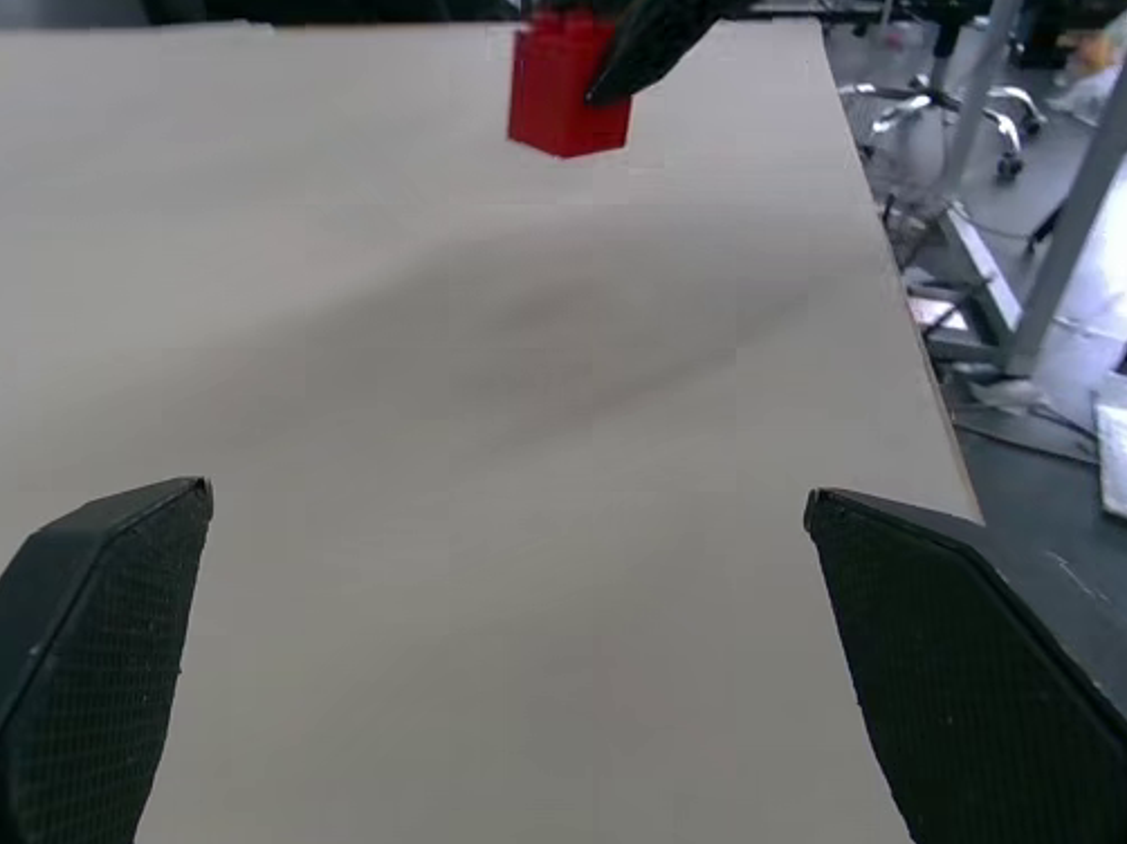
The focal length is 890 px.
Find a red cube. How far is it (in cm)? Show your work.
Location: (569, 84)
Edge pixels: (566, 158), (576, 12)
Span in the image = √((576 - 566)² + (158 - 12)²) = 146 px
Actual span ≈ 5.1 cm
Depth = focal length · actual span / span in the image = 890 · 5.1 / 146 = 31.1 cm
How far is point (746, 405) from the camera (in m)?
0.261
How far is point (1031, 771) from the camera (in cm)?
6.5
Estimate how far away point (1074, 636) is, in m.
0.065
